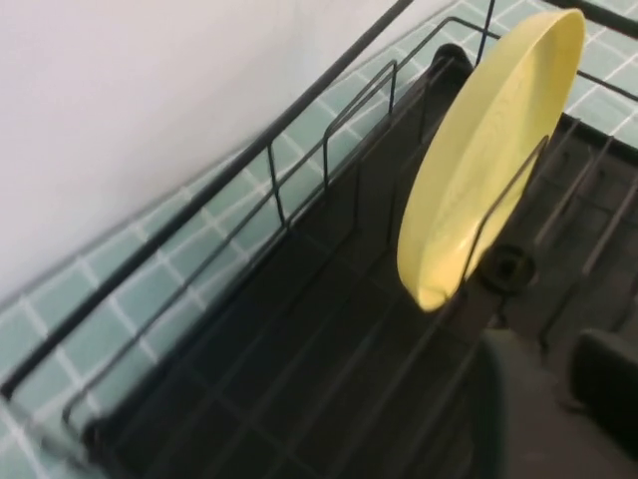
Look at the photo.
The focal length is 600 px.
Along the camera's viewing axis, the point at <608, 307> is 39 centimeters out.
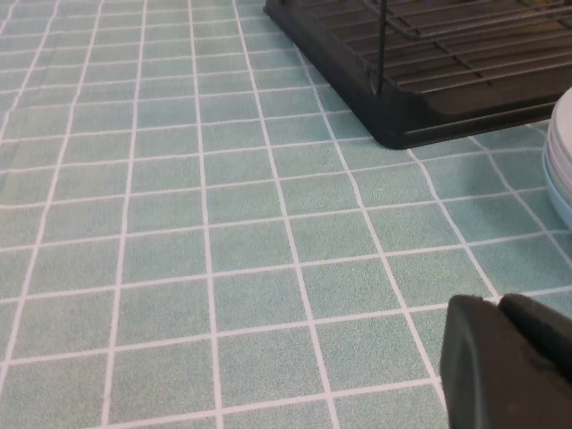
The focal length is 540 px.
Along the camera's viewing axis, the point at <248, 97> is 44 centimeters out.
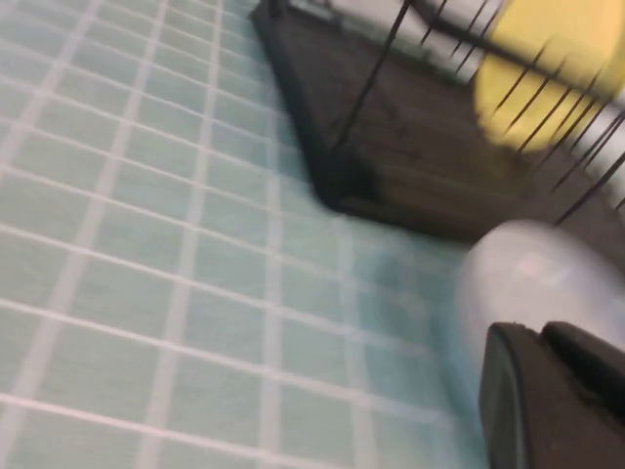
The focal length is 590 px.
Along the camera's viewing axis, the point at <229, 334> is 28 centimeters out.
